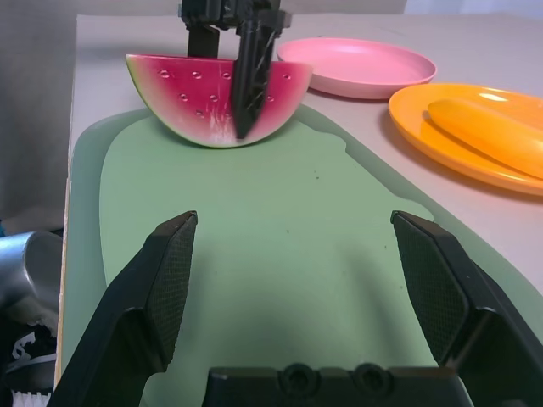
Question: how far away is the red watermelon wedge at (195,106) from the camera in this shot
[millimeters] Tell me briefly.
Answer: 253 mm, roughly.

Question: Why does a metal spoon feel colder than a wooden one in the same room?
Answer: Metal conducts heat away from your hand faster than wood does.

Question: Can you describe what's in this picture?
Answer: A black gripper holds a watermelon wedge at the far end of a green surface, with a pink plate and an orange plate to the right and another gripper's open black fingers in the foreground.

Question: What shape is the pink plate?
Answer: Round, with a raised rim.

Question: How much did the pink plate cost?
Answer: I can't tell the plate's price from a photo.

